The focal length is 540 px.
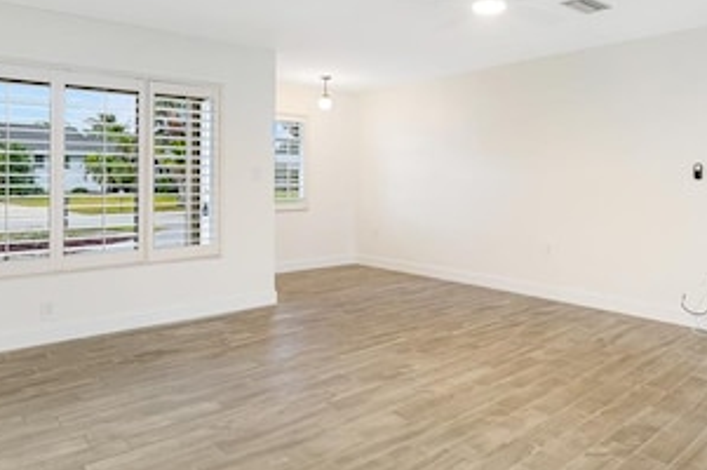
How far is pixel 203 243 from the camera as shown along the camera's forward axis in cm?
563

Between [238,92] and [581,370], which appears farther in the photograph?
[238,92]

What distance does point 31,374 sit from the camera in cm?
424

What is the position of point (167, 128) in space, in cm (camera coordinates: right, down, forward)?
(-168, -105, 534)

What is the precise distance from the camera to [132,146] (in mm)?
5185

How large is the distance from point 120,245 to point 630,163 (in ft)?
15.8

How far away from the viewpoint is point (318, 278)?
759 cm

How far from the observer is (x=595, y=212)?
5.33 metres

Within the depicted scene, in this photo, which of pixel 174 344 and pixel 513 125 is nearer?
pixel 174 344

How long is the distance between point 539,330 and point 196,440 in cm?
297

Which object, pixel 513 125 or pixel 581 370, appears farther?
pixel 513 125

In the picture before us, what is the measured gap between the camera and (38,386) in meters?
4.01

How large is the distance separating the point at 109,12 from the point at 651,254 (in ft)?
17.3

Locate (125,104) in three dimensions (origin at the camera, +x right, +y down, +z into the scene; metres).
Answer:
(-1.97, -1.22, 5.12)

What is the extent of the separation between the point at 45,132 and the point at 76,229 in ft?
2.72

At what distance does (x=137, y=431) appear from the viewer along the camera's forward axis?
3280mm

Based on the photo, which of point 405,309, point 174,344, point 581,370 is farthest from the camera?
point 405,309

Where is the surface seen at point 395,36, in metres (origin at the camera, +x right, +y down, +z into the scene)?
(0.43, -1.89, 4.90)

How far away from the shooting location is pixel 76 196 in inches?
196

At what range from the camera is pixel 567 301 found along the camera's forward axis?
5.70 meters

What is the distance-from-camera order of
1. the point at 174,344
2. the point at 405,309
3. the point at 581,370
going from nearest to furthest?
the point at 581,370
the point at 174,344
the point at 405,309

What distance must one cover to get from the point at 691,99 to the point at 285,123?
5.36 metres

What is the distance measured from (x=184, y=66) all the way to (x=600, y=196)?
4.30 m
